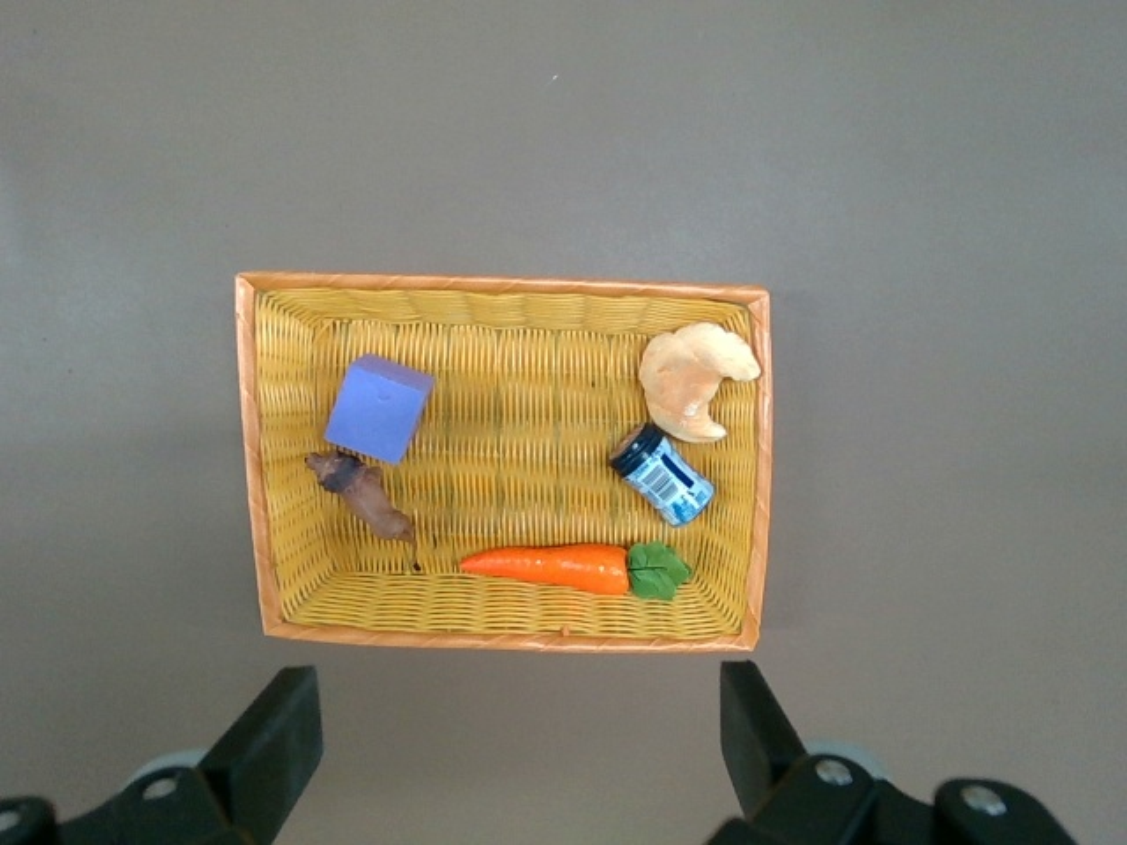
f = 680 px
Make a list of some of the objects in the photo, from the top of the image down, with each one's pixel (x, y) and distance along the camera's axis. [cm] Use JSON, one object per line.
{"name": "croissant", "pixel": [680, 372], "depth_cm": 51.7}
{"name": "yellow wicker basket", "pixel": [536, 386], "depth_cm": 56.9}
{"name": "blue block", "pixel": [377, 411], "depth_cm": 51.0}
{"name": "blue jar", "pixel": [645, 458], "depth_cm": 53.6}
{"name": "brown toy mouse", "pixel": [361, 486], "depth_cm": 52.6}
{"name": "orange toy carrot", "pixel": [601, 569], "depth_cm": 56.2}

